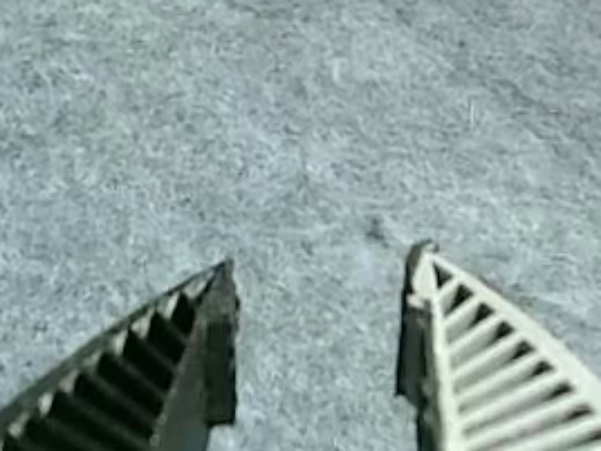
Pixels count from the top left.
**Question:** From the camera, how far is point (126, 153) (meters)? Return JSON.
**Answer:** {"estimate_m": 0.224}

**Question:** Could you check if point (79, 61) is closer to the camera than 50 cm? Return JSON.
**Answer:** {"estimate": true}

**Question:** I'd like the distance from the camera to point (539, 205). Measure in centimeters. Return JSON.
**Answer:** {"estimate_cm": 22.7}

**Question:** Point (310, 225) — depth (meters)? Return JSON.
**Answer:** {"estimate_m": 0.219}

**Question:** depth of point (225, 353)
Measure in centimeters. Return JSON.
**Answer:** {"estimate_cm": 12.3}

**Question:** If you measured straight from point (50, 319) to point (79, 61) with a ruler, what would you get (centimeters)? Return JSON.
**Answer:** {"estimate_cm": 6.6}

